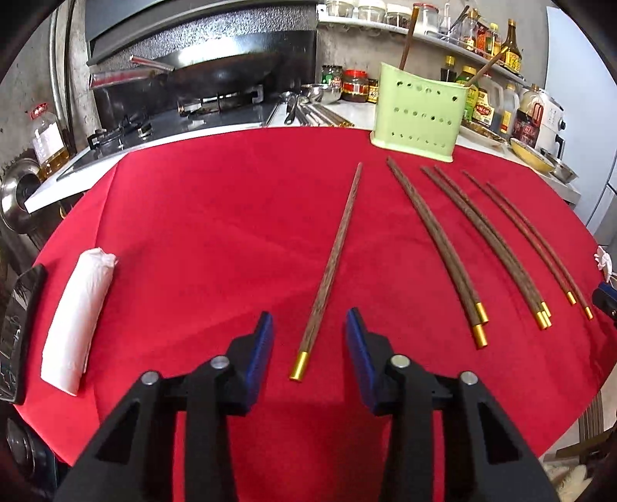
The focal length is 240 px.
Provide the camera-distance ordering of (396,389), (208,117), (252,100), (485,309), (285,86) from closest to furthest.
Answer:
(396,389)
(485,309)
(208,117)
(252,100)
(285,86)

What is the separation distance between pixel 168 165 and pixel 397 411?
379 millimetres

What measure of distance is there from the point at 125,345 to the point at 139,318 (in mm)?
23

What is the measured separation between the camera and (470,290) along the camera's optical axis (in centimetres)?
14.3

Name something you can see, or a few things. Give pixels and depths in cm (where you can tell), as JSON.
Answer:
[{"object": "green holder", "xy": [418, 112], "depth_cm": 27.1}, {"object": "lone chopstick", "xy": [331, 270], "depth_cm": 15.8}, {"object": "white roll", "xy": [79, 321]}, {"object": "red cloth", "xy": [201, 232], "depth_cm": 18.8}]

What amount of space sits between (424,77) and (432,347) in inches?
36.33

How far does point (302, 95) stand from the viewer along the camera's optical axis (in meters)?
0.569

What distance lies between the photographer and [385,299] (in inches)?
5.74

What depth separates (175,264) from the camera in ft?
0.536

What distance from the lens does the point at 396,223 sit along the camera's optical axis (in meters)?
0.198

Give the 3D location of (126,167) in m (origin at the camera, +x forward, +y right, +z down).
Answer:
(0.312, -0.327, -0.167)

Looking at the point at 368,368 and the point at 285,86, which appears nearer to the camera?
the point at 368,368

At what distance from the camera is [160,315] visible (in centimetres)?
13.3

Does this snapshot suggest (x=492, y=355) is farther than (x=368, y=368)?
Yes

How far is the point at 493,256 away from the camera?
172 millimetres

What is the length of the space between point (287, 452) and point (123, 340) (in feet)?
0.406

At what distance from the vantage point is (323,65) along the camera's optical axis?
59.7 cm

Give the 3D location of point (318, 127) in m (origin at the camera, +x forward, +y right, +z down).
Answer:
(0.378, 0.019, -0.237)
